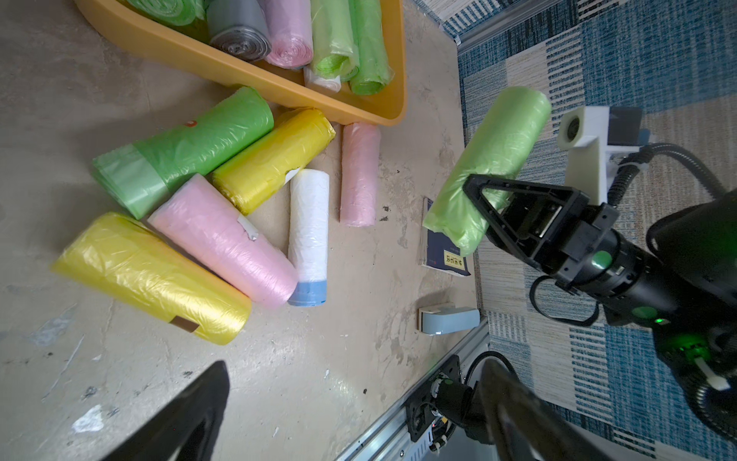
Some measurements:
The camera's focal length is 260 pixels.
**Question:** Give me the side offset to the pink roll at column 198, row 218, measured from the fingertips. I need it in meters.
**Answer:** Left 0.124 meters.

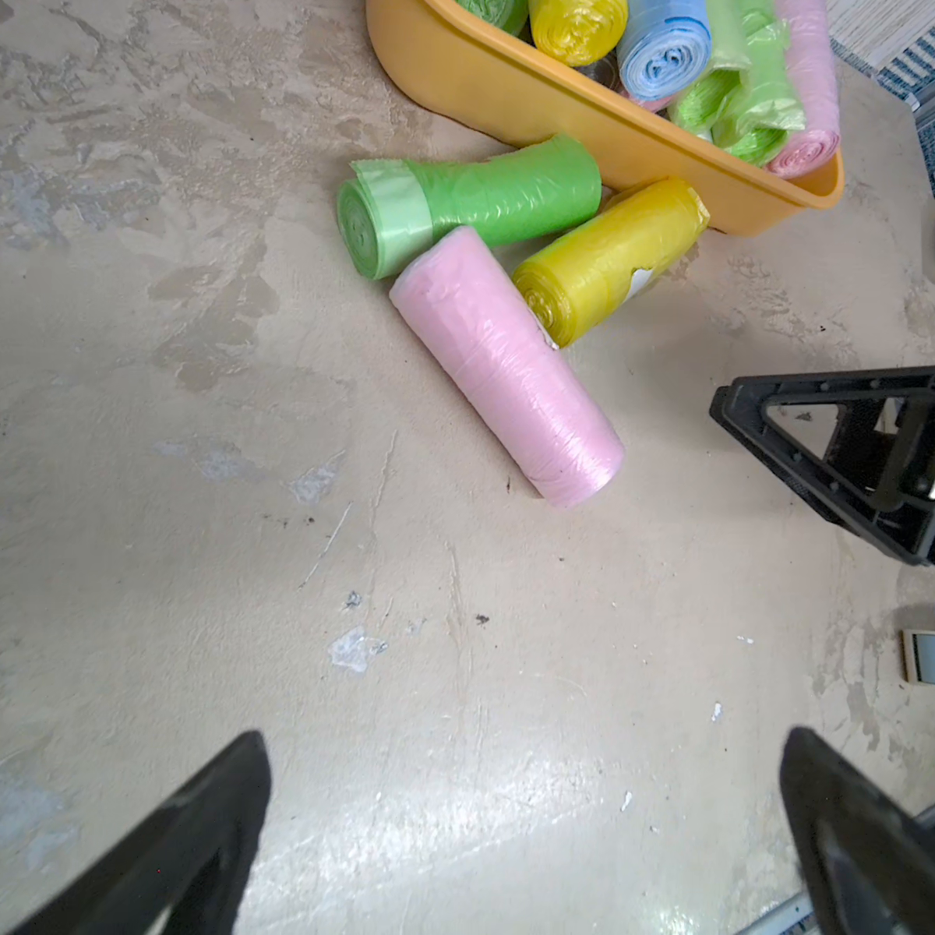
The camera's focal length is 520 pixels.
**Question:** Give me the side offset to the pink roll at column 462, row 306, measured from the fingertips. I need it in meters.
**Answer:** Left 0.030 meters.

